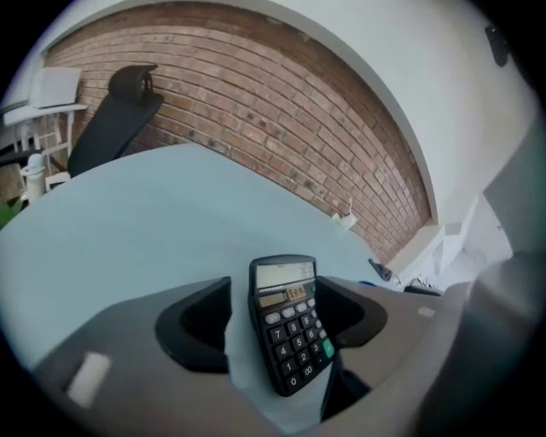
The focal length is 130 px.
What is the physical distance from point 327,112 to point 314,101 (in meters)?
0.078

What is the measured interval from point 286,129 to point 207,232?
55.1 cm

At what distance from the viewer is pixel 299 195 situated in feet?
2.257

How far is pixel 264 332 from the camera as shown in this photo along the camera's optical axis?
0.096 m

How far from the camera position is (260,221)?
0.303 metres

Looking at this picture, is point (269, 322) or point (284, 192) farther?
point (284, 192)

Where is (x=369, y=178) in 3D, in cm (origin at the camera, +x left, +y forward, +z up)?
(-59.2, 66.0, 23.5)

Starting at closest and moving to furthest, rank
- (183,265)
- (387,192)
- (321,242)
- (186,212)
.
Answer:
(183,265), (186,212), (321,242), (387,192)

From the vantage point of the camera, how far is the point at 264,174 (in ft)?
2.019

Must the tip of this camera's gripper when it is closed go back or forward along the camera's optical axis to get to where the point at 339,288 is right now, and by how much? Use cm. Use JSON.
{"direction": "back", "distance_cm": 4.8}

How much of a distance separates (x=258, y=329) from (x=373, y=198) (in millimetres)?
967

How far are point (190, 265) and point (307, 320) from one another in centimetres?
15.3

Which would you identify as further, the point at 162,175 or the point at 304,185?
the point at 304,185

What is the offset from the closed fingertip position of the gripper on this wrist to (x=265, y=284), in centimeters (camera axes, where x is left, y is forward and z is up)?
(1.5, 1.9, -1.9)

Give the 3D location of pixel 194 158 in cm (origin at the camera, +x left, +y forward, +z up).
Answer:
(26.0, 36.8, 19.6)

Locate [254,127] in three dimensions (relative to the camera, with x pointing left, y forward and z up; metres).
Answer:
(0.079, 0.496, 0.395)

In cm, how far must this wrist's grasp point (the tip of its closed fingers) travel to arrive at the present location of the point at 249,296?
4.7

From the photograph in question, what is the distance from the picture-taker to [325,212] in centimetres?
76.3

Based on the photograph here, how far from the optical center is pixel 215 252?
173 mm

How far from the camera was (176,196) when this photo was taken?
20.5cm

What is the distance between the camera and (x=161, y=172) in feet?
0.741

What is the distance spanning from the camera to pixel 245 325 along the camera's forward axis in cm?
11.6

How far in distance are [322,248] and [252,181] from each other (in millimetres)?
348

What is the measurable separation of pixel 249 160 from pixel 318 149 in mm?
338

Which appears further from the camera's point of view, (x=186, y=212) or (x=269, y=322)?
(x=186, y=212)

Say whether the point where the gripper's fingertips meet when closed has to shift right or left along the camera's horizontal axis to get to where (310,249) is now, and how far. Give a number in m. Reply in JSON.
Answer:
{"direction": "right", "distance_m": 0.090}

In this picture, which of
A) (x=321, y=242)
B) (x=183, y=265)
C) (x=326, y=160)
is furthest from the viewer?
(x=326, y=160)
